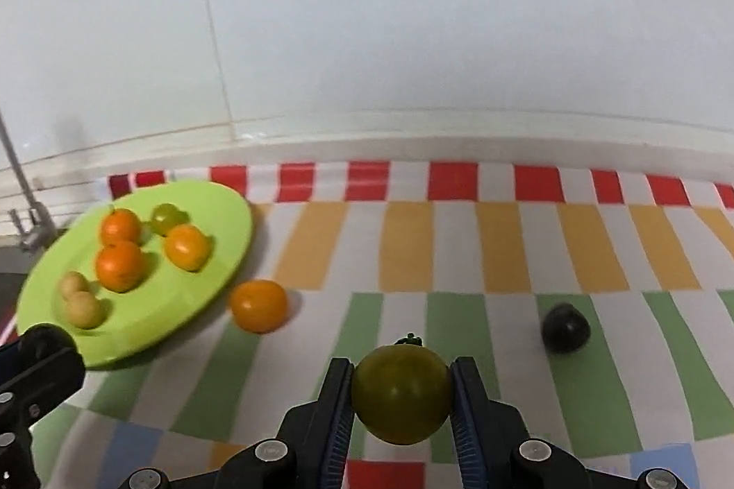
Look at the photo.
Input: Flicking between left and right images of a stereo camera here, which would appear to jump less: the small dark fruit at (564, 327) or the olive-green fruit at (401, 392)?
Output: the small dark fruit
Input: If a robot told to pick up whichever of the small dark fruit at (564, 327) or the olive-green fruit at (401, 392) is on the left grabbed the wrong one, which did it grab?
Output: the small dark fruit
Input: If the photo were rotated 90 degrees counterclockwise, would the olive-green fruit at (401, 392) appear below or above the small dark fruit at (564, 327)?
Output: below
